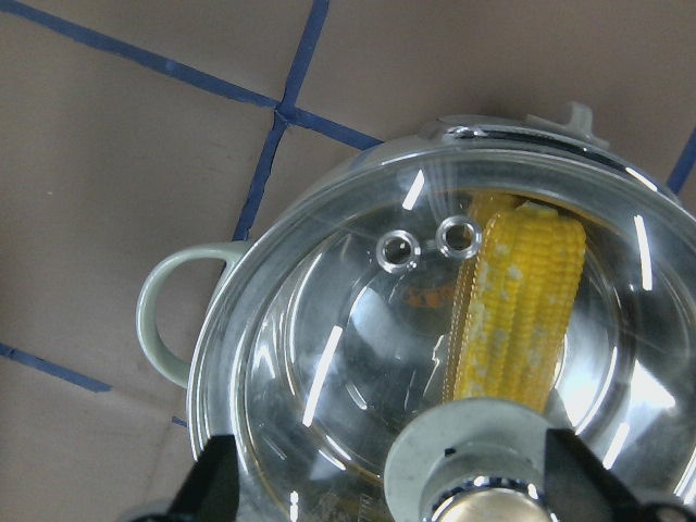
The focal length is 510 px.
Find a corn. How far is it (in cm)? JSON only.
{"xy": [530, 261], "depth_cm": 23.1}
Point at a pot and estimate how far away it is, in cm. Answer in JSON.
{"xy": [320, 356], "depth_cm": 30.3}
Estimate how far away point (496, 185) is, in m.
0.197
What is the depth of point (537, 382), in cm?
24.5
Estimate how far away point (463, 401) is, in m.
0.176
